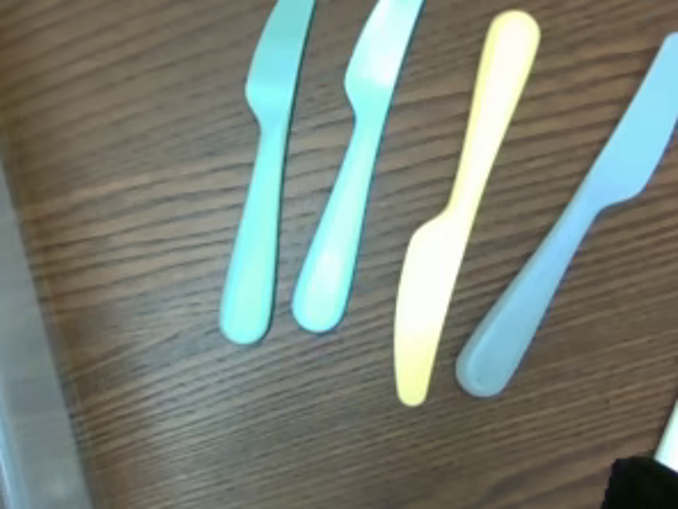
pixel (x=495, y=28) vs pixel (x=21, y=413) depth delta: 10.0cm
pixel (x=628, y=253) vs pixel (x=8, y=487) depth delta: 11.8cm
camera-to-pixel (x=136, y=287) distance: 31.9cm
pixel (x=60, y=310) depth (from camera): 31.7cm
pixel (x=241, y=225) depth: 32.3cm
